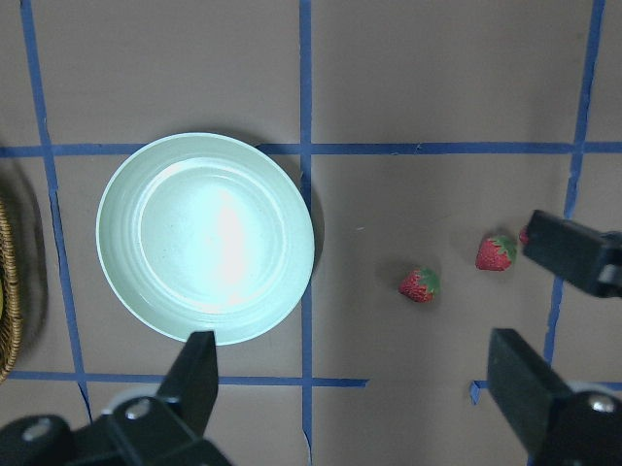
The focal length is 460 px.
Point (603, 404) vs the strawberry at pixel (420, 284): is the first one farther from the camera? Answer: nope
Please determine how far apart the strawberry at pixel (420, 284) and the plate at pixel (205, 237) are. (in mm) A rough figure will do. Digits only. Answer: 202
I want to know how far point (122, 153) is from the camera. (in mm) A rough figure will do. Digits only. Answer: 412
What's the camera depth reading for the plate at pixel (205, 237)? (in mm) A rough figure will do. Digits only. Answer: 423
